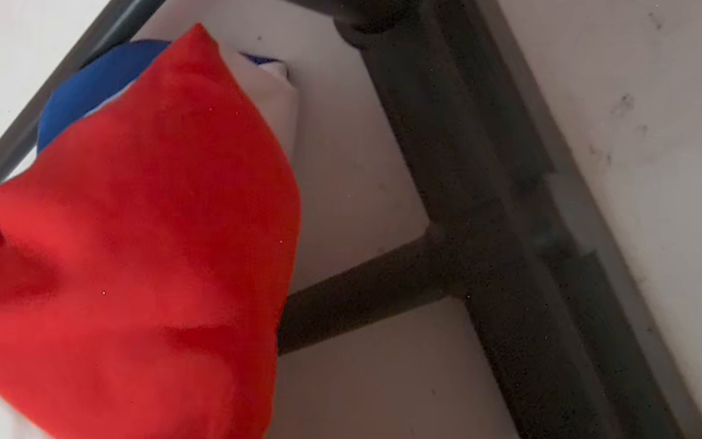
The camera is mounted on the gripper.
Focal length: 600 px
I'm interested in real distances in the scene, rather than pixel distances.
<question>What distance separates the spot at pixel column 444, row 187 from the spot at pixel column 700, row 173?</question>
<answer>Around 6.3 centimetres.</answer>
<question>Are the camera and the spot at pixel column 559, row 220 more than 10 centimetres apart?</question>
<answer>Yes.</answer>
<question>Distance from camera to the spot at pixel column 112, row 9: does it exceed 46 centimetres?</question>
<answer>No.</answer>
